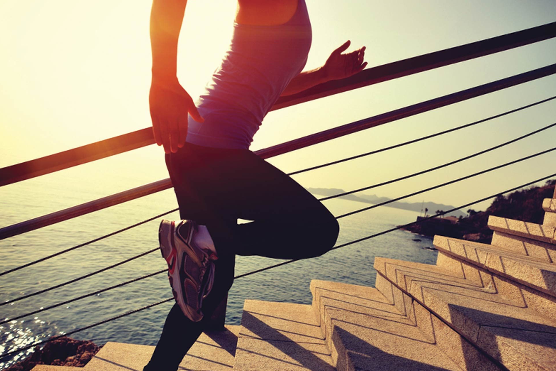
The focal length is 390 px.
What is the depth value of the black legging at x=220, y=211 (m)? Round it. approximately 0.97 meters
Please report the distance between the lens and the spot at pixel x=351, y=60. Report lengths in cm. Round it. approximately 135 centimeters
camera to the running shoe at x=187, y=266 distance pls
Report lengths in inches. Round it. approximately 38 inches
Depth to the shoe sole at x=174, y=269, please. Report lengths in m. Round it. approximately 0.97 meters
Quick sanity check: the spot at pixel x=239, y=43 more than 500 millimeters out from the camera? yes
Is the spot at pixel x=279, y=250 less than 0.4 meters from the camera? no
